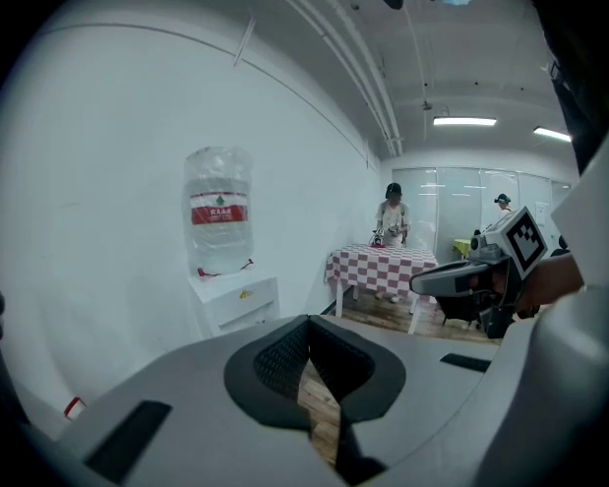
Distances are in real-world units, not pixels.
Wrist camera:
pixel (343,118) / pixel (213,218) distance - 214.6cm
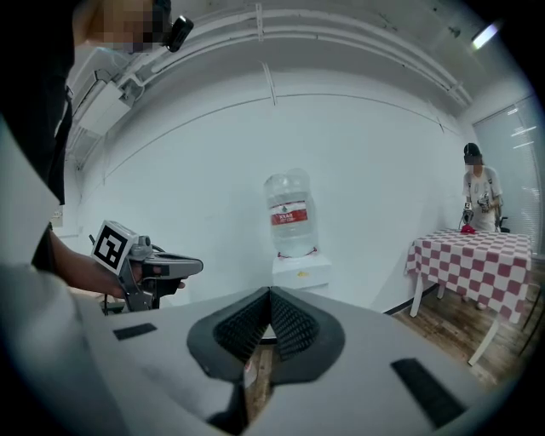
pixel (337,117) / pixel (377,232) distance - 97.4cm
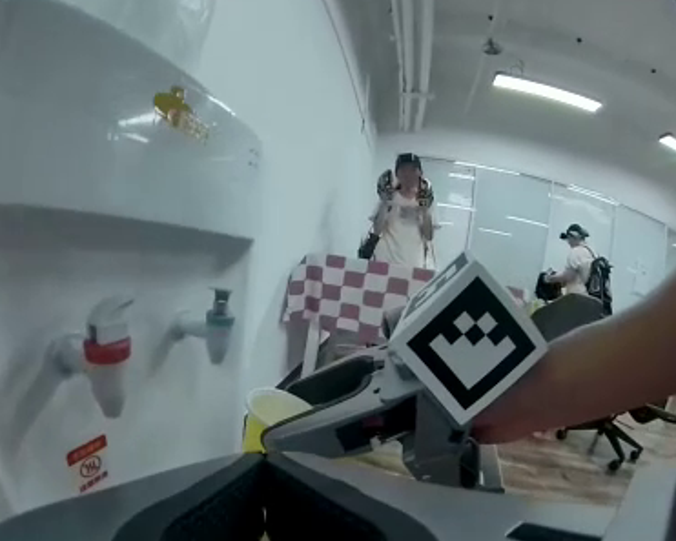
pixel (259,265) / pixel (440,244) distance - 329.9cm
